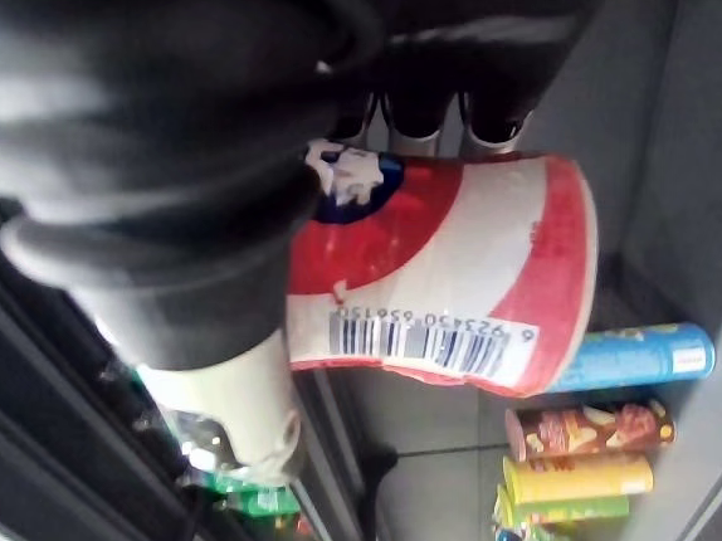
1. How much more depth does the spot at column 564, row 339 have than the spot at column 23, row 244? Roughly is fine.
3cm
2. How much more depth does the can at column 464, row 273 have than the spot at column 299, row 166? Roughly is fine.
2cm
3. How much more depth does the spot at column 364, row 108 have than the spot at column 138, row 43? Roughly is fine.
7cm
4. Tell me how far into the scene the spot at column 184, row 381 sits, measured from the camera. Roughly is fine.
7cm
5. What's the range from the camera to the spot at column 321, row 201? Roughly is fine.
8cm
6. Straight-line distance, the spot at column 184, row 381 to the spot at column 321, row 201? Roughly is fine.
4cm
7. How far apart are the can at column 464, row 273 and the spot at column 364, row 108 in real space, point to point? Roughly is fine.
5cm
